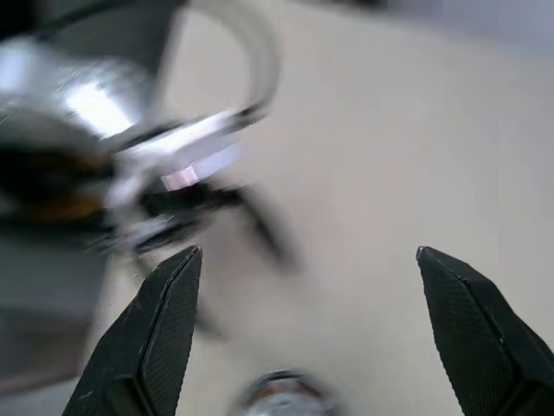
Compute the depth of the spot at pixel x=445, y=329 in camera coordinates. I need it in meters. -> Approximately 0.086 m.
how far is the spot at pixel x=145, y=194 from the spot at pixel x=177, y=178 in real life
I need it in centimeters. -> Approximately 2.6 cm.
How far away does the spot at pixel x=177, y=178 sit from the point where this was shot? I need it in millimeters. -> Approximately 254 mm.
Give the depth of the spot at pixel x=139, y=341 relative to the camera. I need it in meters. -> Approximately 0.065 m.
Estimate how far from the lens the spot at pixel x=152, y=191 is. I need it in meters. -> Approximately 0.253 m.
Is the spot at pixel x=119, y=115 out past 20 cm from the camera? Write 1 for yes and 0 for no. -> 1
